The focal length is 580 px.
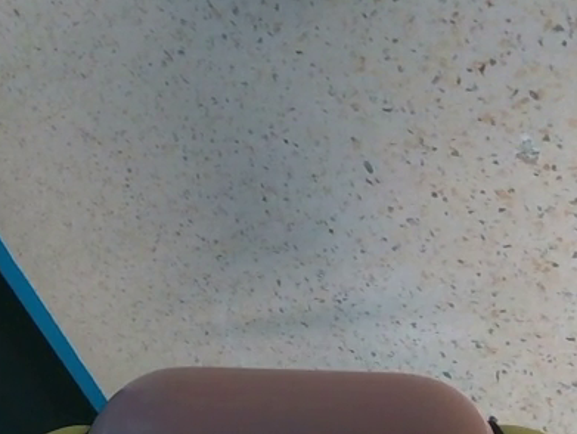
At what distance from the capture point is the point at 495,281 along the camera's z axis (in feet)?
0.746

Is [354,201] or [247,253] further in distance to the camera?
[247,253]

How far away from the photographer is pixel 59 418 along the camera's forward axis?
1.895ft

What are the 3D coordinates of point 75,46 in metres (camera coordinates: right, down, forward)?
(-0.115, -0.092, 0.317)

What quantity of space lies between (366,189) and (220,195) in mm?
90

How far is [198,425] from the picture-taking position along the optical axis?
73mm

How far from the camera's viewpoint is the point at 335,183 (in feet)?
0.831

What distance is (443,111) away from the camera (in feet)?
0.686

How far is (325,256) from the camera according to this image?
277mm

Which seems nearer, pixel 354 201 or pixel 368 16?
pixel 368 16

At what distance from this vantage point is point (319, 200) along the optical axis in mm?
264

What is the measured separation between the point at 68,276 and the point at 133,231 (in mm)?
123

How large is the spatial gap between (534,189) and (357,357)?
0.136m

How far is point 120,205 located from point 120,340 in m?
0.142

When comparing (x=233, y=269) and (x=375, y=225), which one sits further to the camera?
(x=233, y=269)

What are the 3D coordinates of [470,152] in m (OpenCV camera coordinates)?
(0.065, -0.023, 0.210)

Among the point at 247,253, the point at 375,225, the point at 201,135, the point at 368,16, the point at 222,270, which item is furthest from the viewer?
the point at 222,270

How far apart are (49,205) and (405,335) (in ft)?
0.933

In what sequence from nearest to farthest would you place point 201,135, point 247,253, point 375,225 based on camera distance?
1. point 375,225
2. point 201,135
3. point 247,253

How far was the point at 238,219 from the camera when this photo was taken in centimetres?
30.3

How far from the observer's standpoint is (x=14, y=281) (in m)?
0.562

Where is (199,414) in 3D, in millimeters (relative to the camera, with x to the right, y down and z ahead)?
(-12, 26, 74)
